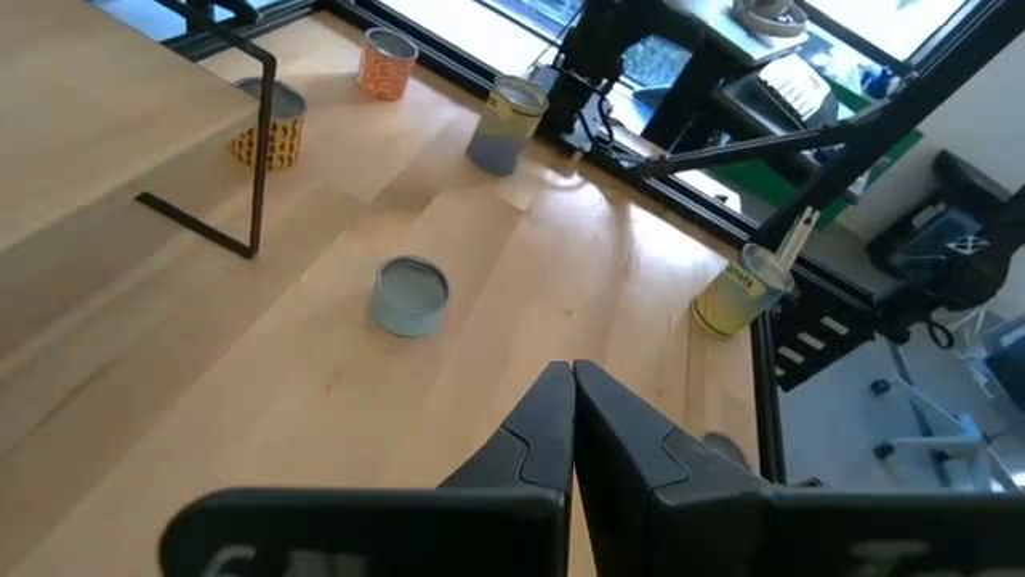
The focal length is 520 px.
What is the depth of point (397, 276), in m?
0.445
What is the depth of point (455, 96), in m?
0.728
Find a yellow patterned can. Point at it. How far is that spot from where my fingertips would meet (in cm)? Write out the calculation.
Where the fingertips would meet: pixel (564, 384), depth: about 11.0 cm
Yellow patterned can: pixel (745, 290), depth: about 57.8 cm
Ahead = object depth - fingertip depth = 57.8 - 11.0 = 46.8 cm
Right of the fingertips: about 24.6 cm
Down from the fingertips: about -2.2 cm
Straight-line distance = sqrt(ahead^2 + right^2 + down^2) = sqrt(46.8^2 + 24.6^2 + (-2.2)^2) = 52.9 cm
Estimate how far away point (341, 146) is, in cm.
56.3
